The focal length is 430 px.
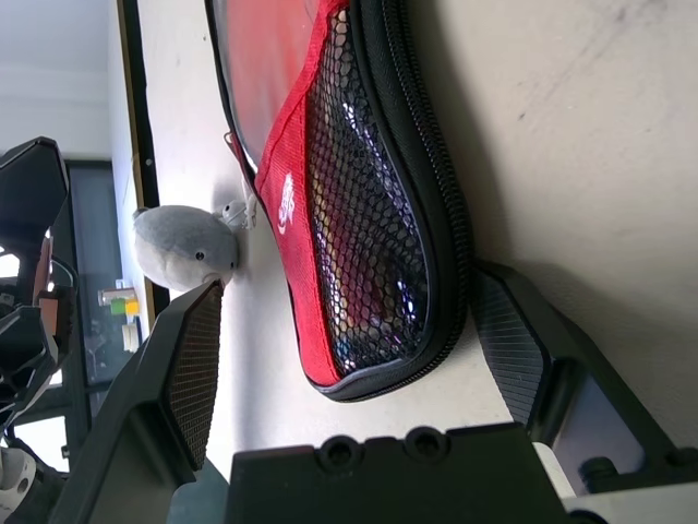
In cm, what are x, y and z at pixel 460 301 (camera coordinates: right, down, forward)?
(3.4, 1.2, 12.4)

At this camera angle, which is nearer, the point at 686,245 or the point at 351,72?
the point at 686,245

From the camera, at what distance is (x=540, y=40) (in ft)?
0.350

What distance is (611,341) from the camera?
0.099 meters

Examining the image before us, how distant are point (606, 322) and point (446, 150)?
6.2cm

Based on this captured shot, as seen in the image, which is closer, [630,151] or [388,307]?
[630,151]

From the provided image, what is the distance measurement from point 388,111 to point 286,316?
0.605 feet

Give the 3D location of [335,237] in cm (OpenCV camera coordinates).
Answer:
(-0.3, -0.9, 15.7)

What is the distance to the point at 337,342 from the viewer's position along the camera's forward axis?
0.164 meters

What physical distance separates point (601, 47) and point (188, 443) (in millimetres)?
125

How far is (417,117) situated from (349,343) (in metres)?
0.081

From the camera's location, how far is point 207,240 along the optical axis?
318 mm

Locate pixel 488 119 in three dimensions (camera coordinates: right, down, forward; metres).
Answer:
(0.042, -0.041, 0.124)

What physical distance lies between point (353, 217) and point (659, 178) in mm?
85

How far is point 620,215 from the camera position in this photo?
0.313 feet

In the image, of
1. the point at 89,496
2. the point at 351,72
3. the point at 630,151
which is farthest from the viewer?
the point at 351,72

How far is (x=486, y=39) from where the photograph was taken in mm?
121

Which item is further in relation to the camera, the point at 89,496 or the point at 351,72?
the point at 351,72

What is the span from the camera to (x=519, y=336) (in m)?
0.094

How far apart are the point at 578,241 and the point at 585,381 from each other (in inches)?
1.57

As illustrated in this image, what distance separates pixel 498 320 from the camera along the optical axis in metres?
0.106

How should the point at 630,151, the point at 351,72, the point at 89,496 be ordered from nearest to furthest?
1. the point at 89,496
2. the point at 630,151
3. the point at 351,72

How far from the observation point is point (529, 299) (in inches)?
3.85
